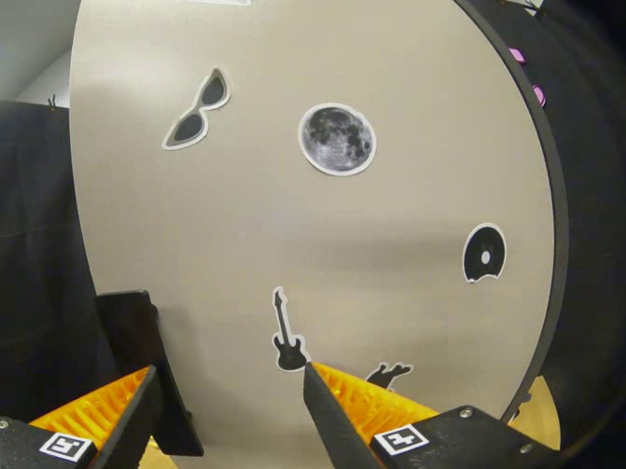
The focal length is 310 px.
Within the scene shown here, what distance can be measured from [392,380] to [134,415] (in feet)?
0.454

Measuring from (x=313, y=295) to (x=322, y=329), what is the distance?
0.075 ft

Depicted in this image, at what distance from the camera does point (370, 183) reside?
15.0 centimetres

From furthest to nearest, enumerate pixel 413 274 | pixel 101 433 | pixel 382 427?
pixel 413 274
pixel 382 427
pixel 101 433

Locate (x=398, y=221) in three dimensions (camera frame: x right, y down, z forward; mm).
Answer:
(44, -8, 151)

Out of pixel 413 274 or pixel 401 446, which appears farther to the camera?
pixel 413 274

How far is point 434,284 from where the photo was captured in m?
0.152

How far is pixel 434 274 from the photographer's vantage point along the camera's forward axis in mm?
152

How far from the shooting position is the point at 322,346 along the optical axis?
0.514ft

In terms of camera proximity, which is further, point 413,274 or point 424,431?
point 413,274

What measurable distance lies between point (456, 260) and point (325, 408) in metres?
0.105

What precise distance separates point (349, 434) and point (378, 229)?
106 millimetres

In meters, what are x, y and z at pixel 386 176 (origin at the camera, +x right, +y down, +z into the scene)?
(0.038, -0.033, 0.149)

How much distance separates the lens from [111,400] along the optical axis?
0.091m

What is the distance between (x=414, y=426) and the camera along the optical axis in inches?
3.38

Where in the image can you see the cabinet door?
(318, 223)

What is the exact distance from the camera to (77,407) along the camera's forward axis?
76 millimetres

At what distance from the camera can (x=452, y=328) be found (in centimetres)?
15.4
